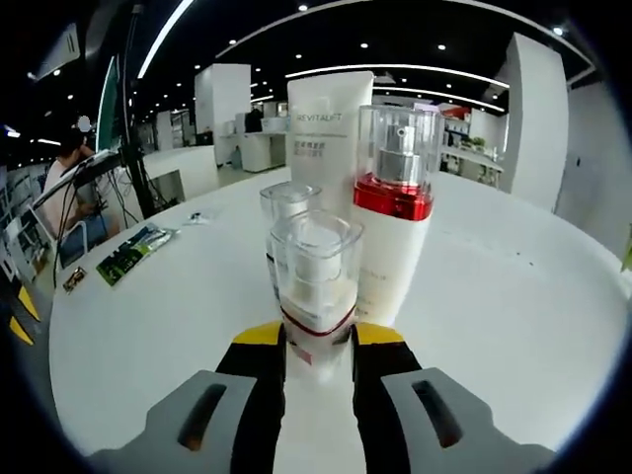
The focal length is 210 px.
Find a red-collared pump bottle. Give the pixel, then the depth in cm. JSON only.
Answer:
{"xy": [393, 213], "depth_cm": 8.5}

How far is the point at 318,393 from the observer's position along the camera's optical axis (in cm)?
11.7

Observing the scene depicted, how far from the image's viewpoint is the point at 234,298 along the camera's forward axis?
0.195 meters

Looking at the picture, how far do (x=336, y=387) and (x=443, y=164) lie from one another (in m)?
4.631

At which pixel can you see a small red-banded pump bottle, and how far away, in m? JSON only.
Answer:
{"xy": [315, 285], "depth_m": 0.077}

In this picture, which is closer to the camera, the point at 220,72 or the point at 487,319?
the point at 487,319

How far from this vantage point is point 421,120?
0.071m

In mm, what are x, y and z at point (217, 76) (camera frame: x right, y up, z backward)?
(-2135, 3349, -3152)

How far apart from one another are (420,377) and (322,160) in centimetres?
11.1

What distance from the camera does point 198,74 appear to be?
10.538 ft

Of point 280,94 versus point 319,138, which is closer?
point 319,138

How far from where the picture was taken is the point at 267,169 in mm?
3702

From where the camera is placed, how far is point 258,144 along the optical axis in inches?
132.83

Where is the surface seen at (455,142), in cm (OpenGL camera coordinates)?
(280.9, 183.8, -328.3)

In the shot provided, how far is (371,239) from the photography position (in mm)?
95

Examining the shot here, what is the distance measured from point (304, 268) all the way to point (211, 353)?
0.452 ft

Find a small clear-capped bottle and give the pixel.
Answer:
(291, 205)

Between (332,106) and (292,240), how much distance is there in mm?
75

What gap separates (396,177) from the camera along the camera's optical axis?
0.279 ft

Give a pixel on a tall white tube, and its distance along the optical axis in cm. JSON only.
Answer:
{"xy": [329, 138], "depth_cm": 10.3}

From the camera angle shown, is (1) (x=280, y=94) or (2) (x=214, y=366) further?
(1) (x=280, y=94)
